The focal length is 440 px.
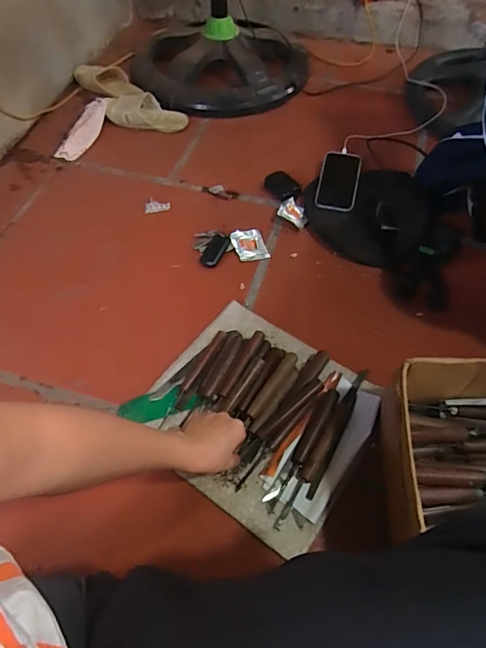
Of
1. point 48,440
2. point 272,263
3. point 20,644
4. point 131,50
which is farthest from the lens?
point 131,50

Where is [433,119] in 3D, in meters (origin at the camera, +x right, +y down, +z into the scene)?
(0.453, -0.487, 1.053)

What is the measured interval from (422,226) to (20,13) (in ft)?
3.19

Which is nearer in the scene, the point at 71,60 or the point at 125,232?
the point at 125,232

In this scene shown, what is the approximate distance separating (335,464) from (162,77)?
39.26 inches

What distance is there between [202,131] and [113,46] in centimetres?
44.3

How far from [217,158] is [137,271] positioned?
39.3 cm

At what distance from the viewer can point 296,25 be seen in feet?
4.27

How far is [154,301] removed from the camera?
758 millimetres

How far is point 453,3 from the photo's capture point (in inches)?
51.29

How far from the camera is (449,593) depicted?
0.724ft

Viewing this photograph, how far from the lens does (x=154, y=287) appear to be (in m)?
0.78

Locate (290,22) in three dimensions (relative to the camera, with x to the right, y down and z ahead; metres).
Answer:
(0.137, -0.878, 1.290)

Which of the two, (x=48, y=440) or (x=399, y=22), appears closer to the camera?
(x=48, y=440)

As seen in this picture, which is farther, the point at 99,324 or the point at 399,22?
the point at 399,22

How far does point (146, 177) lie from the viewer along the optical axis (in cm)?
95.1

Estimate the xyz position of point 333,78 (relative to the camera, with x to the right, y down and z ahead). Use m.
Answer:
(0.238, -0.644, 1.165)

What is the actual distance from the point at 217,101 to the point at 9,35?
1.533 ft

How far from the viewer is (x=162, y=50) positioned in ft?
3.84

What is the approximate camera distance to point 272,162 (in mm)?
1064

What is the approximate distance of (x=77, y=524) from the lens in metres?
0.56

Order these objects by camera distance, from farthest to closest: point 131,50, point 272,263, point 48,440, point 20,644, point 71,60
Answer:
1. point 131,50
2. point 71,60
3. point 272,263
4. point 48,440
5. point 20,644

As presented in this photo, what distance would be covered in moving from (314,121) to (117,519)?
0.98 metres
